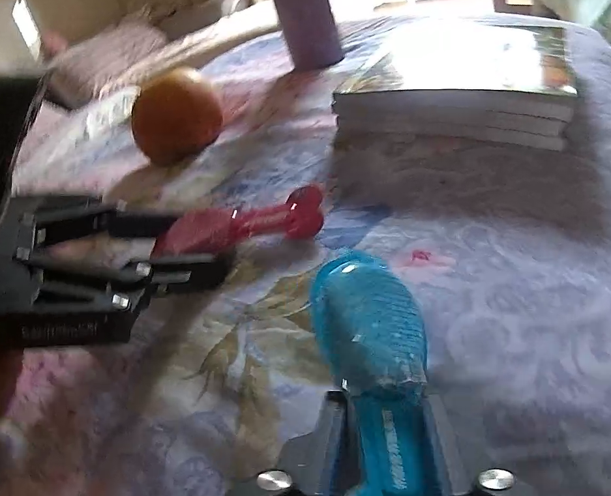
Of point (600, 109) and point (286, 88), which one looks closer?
point (600, 109)

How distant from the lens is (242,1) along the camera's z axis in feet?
7.362

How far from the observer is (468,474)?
0.070 metres

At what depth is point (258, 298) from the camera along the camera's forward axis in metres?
0.181

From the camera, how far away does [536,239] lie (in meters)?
0.153

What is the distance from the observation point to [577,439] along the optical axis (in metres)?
0.088

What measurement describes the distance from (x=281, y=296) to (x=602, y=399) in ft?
0.439

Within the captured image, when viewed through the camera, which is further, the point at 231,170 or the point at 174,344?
the point at 231,170

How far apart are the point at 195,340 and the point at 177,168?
0.205 m

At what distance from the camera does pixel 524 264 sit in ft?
0.475

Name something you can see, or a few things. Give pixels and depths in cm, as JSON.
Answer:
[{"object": "blue pouch", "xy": [378, 349], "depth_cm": 11.1}]

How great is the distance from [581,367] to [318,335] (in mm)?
90

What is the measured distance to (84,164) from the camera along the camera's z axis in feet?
1.623

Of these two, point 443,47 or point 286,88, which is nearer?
point 443,47

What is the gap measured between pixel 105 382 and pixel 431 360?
164 millimetres

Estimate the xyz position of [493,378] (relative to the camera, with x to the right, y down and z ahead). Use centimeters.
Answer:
(6.0, 4.2, 11.4)

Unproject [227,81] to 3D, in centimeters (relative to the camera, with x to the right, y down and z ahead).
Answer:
(-10.9, -21.8, 49.1)

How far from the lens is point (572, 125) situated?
0.677ft
